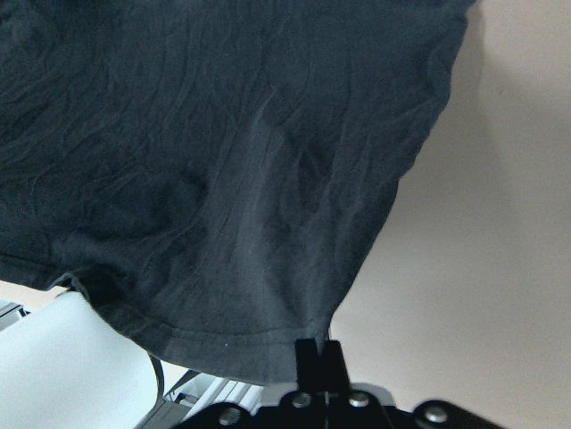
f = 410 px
Operator: Which object, point (86, 209) or point (334, 198), has more distance to the camera?
Robot: point (86, 209)
Operator: Which of point (319, 270) and point (302, 378) is at the greater distance from the camera?
Robot: point (319, 270)
Operator: distance from point (285, 292) to point (86, 209)?
Robot: 18.1 centimetres
Operator: Estimate depth: point (285, 292).
Robot: 23.1 centimetres
Operator: Work out how far point (295, 176) is from the camera's viewpoint.
Robot: 22.1 centimetres
Operator: Depth to point (316, 260), please.
Robot: 22.0 centimetres
